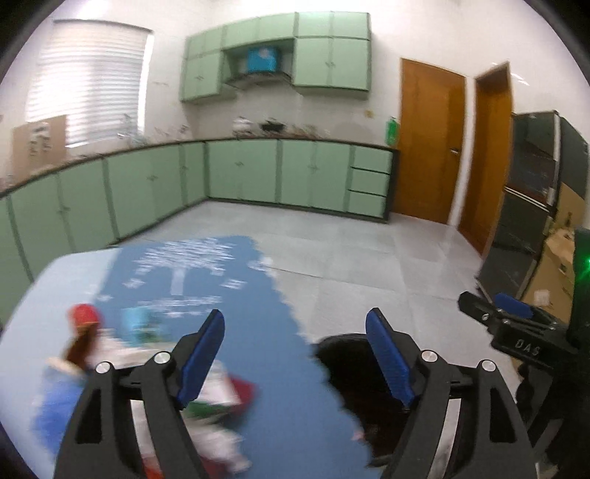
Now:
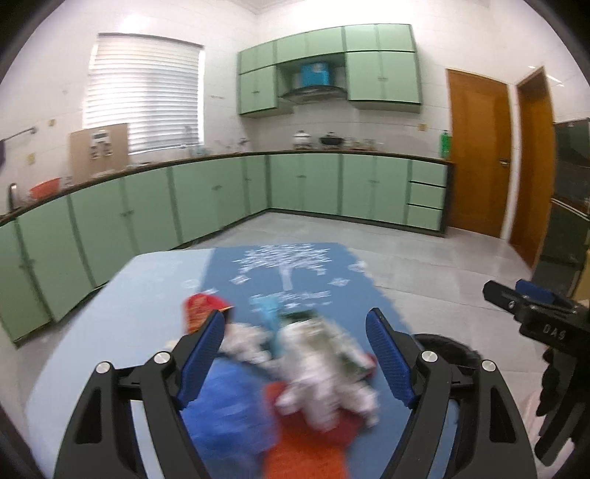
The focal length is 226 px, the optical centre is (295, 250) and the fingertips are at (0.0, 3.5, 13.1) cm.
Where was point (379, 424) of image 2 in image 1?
[251, 469]
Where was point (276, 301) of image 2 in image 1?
[148, 312]
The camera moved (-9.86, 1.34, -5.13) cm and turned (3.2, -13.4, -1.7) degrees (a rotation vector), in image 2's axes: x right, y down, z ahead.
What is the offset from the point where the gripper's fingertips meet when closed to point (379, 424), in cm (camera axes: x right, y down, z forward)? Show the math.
Match in image 1: (251, 469)
Lens distortion: too large to triangulate
Depth by eye ≈ 16.9 cm
Right of the camera ≈ 8.6 cm
Down from the camera ≈ 17.9 cm
From the fingertips = (right, down, depth) − fingertips = (8.6, 17.9, 16.9) − (0.0, 3.5, 13.1) = (8.6, 14.4, 3.8) cm
Between the fingers? no
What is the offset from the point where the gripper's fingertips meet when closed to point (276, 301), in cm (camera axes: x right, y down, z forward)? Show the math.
Match in image 1: (148, 312)
Lens distortion: too large to triangulate
Depth by eye ≈ 29.8 cm
Right of the camera = (x − centre x) × depth / focal length = (276 − 295) × 29.8 / 226 = -2.5 cm
Down from the camera = (y − centre y) × depth / focal length = (301 − 250) × 29.8 / 226 = 6.7 cm
From the fingertips = (right, down, depth) − fingertips = (-2.5, 6.7, 29.8) − (0.0, 3.5, 13.1) = (-2.5, 3.2, 16.7) cm
Between the fingers? no
